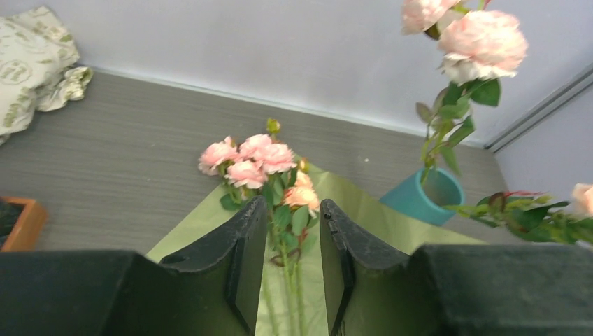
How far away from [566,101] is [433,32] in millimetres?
589

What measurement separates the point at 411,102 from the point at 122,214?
2.091ft

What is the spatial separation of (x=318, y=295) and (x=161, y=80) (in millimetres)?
532

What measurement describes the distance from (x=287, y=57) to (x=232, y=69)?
11.8 centimetres

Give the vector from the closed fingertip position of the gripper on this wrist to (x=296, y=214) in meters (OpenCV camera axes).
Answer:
(0.002, 0.056, 0.351)

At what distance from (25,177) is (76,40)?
0.916ft

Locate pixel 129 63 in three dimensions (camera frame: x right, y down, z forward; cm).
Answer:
(-34.0, -21.7, 61.0)

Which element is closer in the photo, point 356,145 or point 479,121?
point 356,145

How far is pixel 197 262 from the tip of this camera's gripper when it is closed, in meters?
0.080

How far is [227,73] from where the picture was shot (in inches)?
25.13

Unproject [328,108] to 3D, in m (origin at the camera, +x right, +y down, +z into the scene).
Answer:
(0.076, -0.146, 0.717)

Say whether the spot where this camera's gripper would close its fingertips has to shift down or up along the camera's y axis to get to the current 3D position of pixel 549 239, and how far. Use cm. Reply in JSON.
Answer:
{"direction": "down", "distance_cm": 4.3}

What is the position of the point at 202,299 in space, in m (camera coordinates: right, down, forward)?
(-0.016, 0.022, 0.051)

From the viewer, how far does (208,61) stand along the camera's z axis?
0.612 m

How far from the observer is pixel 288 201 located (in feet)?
1.665

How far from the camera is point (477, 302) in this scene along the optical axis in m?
0.030

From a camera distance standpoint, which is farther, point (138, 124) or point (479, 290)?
point (138, 124)

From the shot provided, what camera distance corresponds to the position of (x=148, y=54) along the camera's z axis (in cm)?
59.6

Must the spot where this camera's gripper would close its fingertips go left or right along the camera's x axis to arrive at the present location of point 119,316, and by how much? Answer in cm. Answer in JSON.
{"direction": "left", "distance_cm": 1.7}

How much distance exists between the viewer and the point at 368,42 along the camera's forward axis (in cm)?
58.1

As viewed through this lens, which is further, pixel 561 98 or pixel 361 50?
pixel 561 98

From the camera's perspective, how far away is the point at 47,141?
497 millimetres

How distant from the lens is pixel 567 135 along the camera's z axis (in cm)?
66.4

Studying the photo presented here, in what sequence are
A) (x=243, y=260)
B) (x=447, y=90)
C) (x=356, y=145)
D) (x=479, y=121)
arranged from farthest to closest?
(x=479, y=121) > (x=356, y=145) > (x=447, y=90) > (x=243, y=260)

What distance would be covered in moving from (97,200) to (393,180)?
560 mm

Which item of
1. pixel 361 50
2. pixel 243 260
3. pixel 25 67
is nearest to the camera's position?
pixel 243 260

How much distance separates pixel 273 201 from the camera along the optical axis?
0.491 m
